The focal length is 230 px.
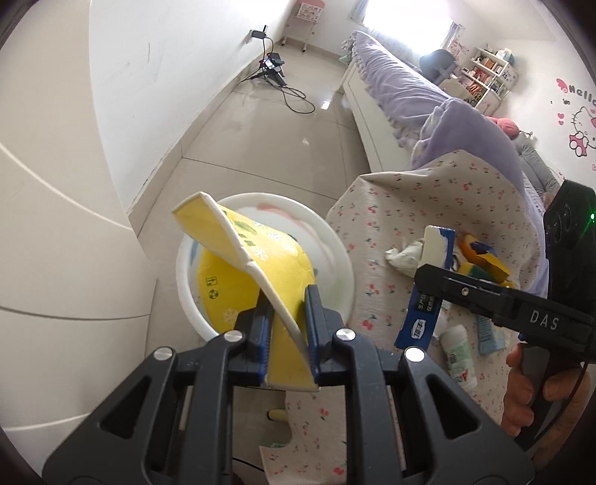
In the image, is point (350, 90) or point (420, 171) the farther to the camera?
point (350, 90)

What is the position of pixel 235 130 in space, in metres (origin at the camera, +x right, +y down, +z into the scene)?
(-0.208, -0.409, 0.816)

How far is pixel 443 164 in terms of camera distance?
0.977 ft

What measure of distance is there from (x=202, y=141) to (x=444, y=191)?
0.748 metres

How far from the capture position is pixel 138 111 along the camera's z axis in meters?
0.328

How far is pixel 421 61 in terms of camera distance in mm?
1431

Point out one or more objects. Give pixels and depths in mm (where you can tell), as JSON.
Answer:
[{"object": "white bin", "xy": [335, 246], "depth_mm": 270}, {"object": "flattened yellow carton", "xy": [241, 272]}]

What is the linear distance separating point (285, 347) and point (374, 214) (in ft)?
0.802

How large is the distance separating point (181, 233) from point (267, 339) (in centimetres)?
52.7

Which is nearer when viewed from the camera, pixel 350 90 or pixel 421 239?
pixel 421 239

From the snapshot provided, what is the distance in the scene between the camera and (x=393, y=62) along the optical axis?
29.44 inches

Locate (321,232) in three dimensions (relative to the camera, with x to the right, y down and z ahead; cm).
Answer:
(4.1, -0.3, 27.9)

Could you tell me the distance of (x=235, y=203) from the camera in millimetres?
253

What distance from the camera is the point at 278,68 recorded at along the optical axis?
1115 millimetres

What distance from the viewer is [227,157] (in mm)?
724

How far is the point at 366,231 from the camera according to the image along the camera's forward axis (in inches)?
10.91

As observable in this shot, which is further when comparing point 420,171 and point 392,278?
point 420,171

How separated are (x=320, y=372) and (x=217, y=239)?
0.255ft
